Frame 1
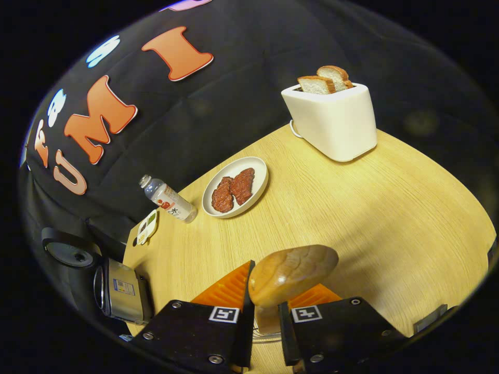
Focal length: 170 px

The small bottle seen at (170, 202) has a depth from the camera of 40.9 cm.
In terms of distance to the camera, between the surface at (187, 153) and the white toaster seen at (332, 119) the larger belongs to the surface at (187, 153).
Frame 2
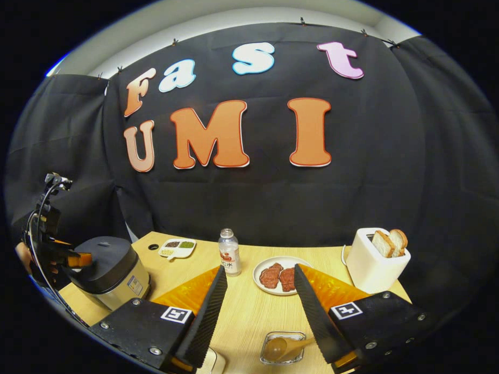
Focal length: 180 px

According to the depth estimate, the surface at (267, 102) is 60.7 cm from the camera.
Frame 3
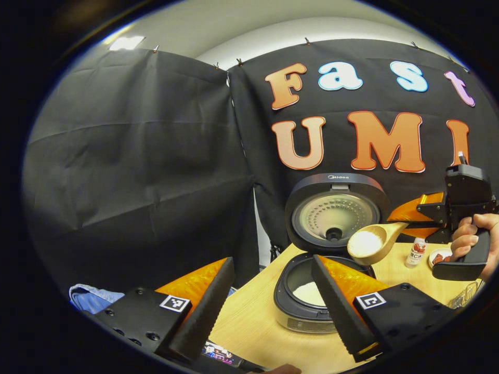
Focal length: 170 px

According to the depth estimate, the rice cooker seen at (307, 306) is 22.4 cm from the camera.
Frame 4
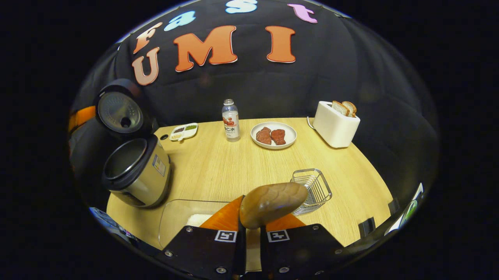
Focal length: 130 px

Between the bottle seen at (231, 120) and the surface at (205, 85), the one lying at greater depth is the surface at (205, 85).
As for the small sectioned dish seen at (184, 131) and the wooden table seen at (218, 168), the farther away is the small sectioned dish.
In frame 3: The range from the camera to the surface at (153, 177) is 57.8 cm.
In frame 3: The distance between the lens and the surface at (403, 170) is 47.4 cm.
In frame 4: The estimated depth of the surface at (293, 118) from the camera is 72.1 cm.
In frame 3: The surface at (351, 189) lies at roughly 25.1 cm from the camera.
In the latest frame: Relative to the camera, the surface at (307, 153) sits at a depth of 45.3 cm.
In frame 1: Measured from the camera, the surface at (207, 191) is 48.0 cm away.
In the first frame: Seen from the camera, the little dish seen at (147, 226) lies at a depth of 61.1 cm.
